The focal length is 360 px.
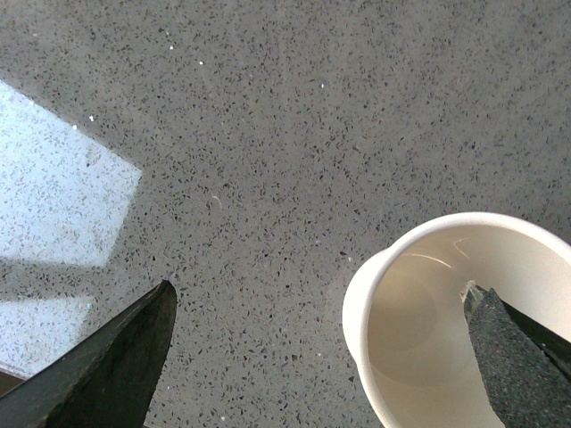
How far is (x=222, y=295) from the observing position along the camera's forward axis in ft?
0.692

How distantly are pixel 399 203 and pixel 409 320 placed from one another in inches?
2.69

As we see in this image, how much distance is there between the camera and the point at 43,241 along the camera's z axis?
0.225m

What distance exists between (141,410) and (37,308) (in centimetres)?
17.8

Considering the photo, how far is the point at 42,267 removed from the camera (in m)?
0.222

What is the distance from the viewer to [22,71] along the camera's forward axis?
25.3cm

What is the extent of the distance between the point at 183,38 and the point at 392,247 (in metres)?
0.216

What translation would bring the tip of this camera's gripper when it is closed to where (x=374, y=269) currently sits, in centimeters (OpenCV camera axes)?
(2.2, -0.4, 2.2)

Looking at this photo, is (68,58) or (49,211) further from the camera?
(68,58)

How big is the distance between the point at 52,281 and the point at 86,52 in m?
0.162

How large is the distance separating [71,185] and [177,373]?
13.9cm

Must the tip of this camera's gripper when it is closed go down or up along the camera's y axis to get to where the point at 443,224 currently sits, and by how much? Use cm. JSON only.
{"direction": "up", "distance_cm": 2.0}

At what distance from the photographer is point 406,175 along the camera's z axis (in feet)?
0.719

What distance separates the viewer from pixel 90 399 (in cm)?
6.4

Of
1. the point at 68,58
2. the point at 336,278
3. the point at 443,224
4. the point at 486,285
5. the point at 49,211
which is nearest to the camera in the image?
the point at 443,224

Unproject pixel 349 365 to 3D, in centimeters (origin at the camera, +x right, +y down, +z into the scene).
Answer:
(3.6, 8.2, 19.9)

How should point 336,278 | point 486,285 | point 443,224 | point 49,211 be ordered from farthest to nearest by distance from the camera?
point 49,211
point 336,278
point 486,285
point 443,224

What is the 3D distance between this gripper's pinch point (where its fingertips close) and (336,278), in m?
0.110

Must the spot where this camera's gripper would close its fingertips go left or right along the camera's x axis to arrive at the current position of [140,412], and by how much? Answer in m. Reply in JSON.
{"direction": "left", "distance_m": 0.043}

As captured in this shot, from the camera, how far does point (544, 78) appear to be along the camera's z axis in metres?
0.229

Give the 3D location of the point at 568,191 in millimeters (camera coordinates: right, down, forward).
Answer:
(170, -17, 212)

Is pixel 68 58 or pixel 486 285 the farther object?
pixel 68 58

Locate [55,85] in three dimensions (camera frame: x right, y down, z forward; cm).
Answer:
(-16.2, -9.5, 24.9)

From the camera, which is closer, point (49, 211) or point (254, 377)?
point (254, 377)

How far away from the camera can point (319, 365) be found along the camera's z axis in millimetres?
200

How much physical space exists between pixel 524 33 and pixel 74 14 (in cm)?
31.8

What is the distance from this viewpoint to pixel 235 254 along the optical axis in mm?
215
